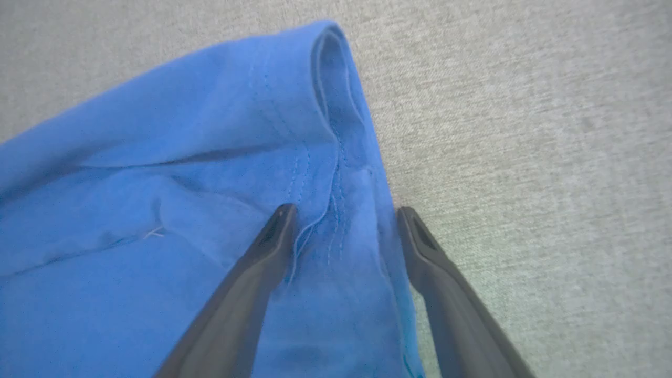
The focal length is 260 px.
### I need the actual distance from pixel (571, 272) to pixel (557, 263), not the on-screen one. (Unit: cm) Return JSON.
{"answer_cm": 0.6}

### Compute the norm of the vector from pixel (398, 77) to pixel (325, 147). (Unit: cm) Return JSON.
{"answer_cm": 4.0}

### Check whether the distance from the camera to pixel (571, 272) exceeds 4 centimetres. Return JSON.
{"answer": true}

### Can you tell how far pixel (398, 77) is from the camera, in cm? Return JSON.
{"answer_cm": 10.1}

### What's the z-distance of pixel (325, 147) from the camera, in cm? Return JSON.
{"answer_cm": 10.3}

